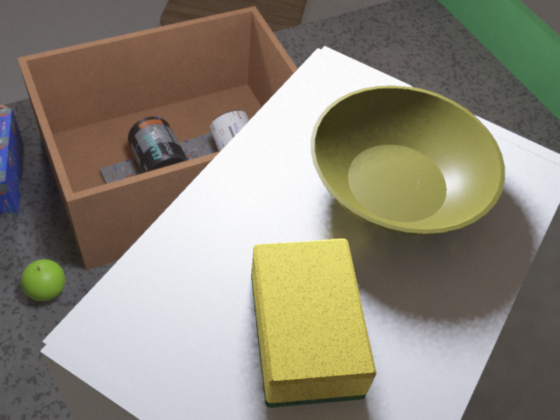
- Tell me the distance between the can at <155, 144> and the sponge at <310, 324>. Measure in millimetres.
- Roughly 728 mm in a straight line.
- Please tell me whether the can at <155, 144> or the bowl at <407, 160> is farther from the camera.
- That's the can.
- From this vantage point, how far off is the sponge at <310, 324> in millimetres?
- 365 mm.
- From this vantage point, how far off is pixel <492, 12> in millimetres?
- I'd estimate 1356 mm.
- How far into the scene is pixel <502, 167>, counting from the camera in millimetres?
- It's about 445 mm away.
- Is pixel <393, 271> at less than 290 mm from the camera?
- Nope
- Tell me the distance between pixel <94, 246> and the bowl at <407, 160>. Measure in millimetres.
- roughly 613 mm
